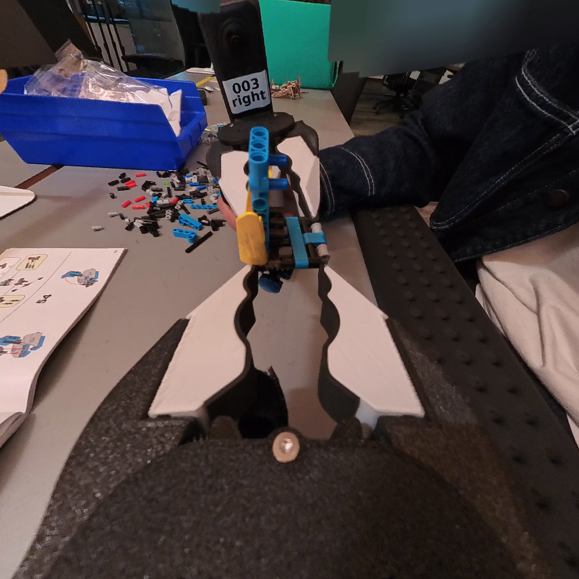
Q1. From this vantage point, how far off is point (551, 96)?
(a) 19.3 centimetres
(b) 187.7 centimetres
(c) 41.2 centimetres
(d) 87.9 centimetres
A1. (a)

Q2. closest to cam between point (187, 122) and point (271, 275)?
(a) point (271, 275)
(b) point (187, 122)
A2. (a)

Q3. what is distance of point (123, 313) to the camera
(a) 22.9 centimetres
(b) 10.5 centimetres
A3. (a)

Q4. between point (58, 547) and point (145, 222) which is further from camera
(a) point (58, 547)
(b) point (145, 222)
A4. (b)

